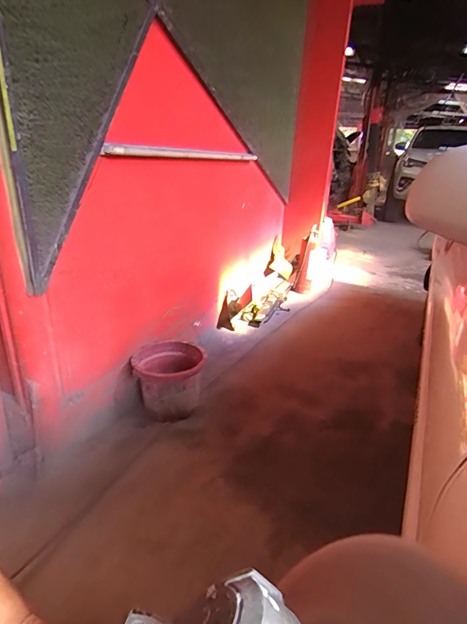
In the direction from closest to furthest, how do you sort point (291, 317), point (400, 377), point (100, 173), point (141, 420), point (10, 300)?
1. point (10, 300)
2. point (100, 173)
3. point (141, 420)
4. point (400, 377)
5. point (291, 317)

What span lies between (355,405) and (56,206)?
1.373 metres

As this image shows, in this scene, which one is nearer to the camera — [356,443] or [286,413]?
[356,443]

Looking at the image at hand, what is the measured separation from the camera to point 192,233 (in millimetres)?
1667

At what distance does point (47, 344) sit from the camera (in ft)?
3.362

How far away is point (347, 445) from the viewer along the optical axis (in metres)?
1.367

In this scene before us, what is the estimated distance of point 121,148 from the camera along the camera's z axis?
1056mm

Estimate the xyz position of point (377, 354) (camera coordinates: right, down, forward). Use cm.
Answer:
(82.8, 24.1, 214.0)

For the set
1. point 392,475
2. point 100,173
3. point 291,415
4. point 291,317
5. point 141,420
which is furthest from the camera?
point 291,317

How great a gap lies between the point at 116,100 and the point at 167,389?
924 millimetres

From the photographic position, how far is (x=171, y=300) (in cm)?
158.0

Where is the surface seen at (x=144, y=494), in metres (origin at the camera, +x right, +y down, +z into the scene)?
(-0.267, 0.543, 1.110)

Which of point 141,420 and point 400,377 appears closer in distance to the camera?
point 141,420

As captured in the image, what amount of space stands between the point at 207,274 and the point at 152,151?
797 mm

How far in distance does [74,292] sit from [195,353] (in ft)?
1.851

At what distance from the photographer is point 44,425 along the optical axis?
106.1 cm

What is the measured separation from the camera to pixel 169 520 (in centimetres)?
106.5

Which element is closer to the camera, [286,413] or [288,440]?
[288,440]

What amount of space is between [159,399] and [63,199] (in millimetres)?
739

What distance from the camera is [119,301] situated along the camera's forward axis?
1.274m

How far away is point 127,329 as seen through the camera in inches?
52.57

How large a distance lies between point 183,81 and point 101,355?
98.8 centimetres

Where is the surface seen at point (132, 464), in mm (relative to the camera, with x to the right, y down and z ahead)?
(-323, 485, 1187)
